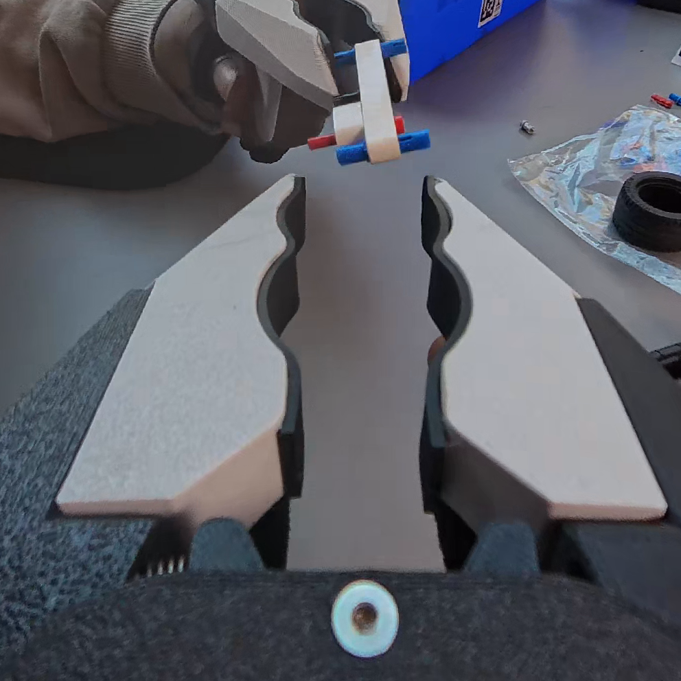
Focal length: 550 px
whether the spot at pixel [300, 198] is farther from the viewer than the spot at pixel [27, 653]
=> yes
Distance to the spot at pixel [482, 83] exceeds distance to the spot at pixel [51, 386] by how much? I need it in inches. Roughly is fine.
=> 12
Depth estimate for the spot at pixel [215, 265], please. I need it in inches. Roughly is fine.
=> 4
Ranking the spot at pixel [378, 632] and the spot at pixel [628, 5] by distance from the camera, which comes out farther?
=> spot at pixel [628, 5]
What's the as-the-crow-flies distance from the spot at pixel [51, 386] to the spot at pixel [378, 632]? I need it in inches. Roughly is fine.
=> 2
